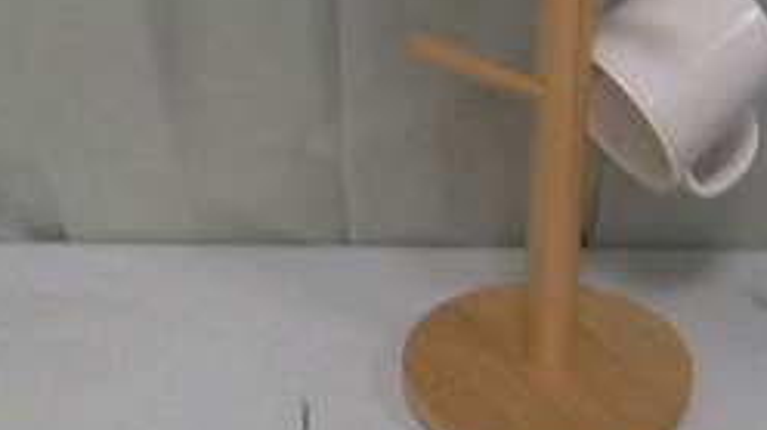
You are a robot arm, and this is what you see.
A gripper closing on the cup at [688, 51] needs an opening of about 0.08m.
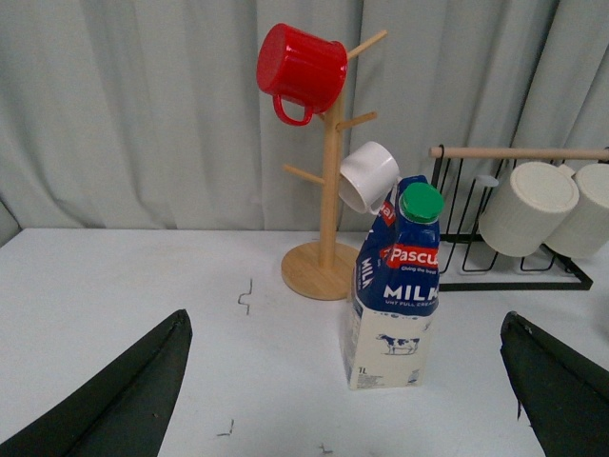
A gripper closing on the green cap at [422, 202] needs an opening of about 0.03m.
